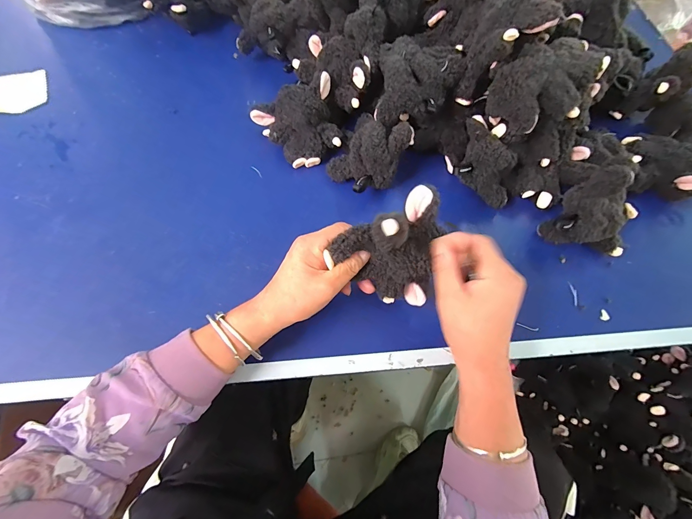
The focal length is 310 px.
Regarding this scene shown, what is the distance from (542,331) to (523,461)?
0.520 feet

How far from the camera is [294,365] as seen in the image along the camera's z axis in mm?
354

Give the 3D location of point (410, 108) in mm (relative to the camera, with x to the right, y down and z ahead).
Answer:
(84, -197, 404)

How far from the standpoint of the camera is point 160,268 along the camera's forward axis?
39.1 cm

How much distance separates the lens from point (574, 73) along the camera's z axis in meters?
0.35

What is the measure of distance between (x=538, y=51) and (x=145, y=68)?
0.60 metres

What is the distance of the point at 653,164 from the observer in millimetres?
442

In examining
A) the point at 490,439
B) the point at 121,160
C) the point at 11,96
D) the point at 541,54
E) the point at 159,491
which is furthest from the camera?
the point at 11,96

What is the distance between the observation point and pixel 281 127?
45.4 cm

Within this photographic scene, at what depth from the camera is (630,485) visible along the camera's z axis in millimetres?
637

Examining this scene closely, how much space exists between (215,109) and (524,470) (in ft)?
2.03

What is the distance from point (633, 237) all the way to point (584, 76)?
9.90 inches

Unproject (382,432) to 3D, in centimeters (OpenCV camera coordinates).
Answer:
(9.5, 45.4, 80.0)

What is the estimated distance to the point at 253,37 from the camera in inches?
20.61

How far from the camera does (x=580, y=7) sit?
0.42 m

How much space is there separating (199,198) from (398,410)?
714mm

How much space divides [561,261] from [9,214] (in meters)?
0.74

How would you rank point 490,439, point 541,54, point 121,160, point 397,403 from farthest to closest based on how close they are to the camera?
point 397,403
point 121,160
point 541,54
point 490,439

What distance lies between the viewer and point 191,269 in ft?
1.29

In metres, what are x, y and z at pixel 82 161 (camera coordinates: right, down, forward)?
(-0.385, -0.142, 0.449)

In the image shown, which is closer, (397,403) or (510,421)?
(510,421)
